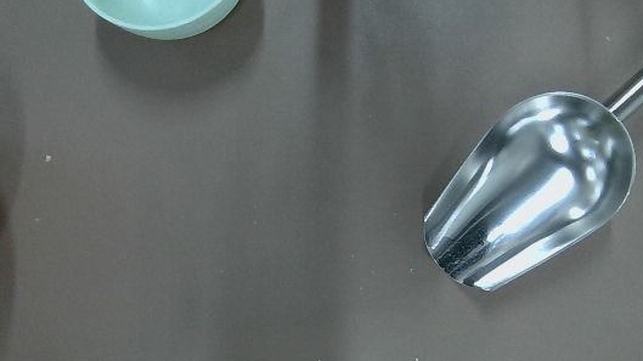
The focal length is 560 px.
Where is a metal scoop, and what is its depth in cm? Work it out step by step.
Pixel: (550, 175)
Opposite edges: (554, 93), (622, 203)
Size in the image = √((622 − 554)² + (203 − 93)²) = 129 px
Actual size ≈ 8.5 cm
Depth = focal length × actual size / size in the image = 560 × 8.5 / 129 = 36.9 cm
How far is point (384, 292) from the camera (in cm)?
40.8
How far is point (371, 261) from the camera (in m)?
0.41
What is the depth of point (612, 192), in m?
0.37
